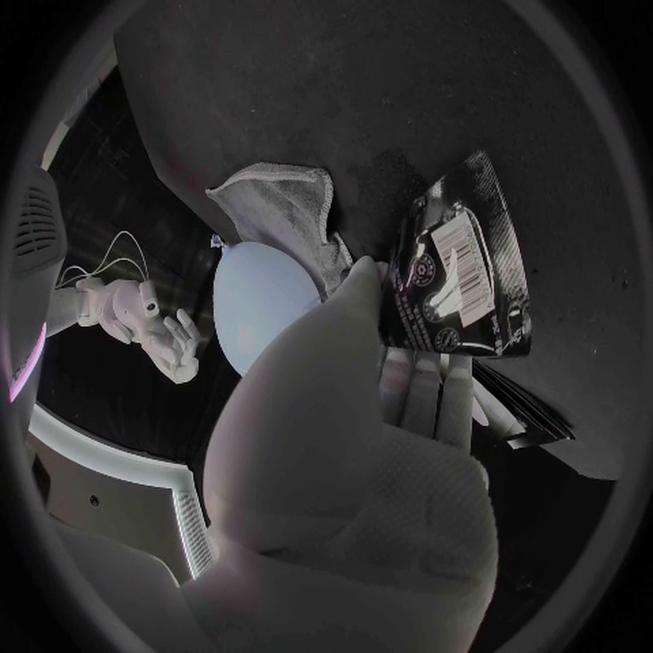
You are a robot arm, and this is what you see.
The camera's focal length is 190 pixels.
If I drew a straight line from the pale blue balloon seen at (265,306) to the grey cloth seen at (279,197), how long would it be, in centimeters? approx. 11.1 cm
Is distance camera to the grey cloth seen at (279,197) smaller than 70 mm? no
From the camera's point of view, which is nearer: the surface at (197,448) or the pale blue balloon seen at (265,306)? the pale blue balloon seen at (265,306)
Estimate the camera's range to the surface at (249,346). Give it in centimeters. approx. 23.1 cm
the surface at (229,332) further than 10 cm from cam yes
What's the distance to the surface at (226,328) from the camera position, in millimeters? approx. 234 mm
